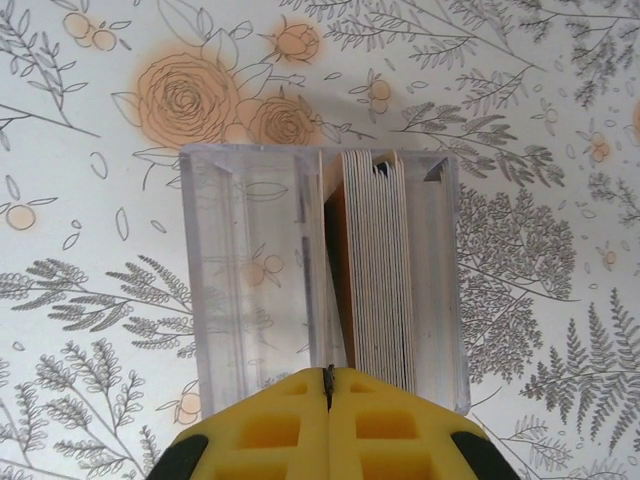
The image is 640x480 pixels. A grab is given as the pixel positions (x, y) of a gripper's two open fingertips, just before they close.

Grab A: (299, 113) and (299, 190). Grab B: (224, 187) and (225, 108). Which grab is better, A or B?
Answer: A

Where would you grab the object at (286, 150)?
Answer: [[205, 153], [352, 154]]

